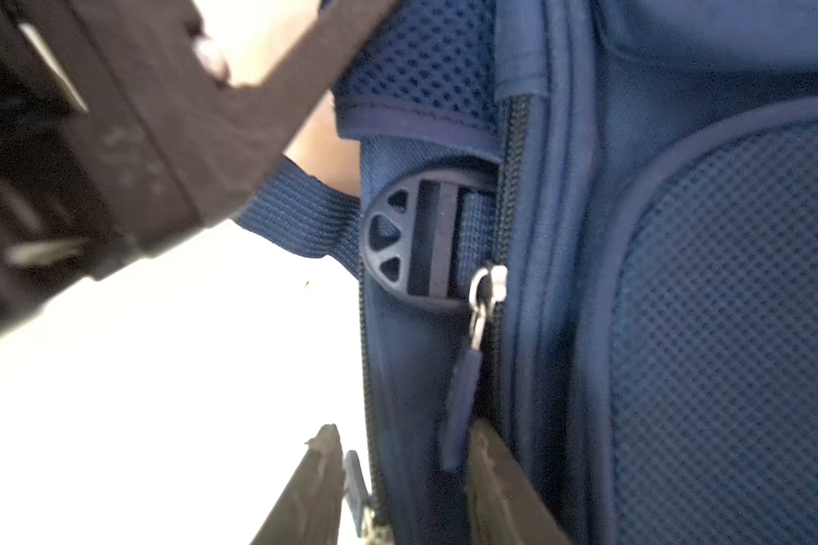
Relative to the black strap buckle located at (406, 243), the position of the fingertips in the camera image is lower.
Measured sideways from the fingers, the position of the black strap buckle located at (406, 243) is 0.2 centimetres to the right.
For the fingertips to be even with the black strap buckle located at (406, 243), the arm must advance 2.6 centimetres.
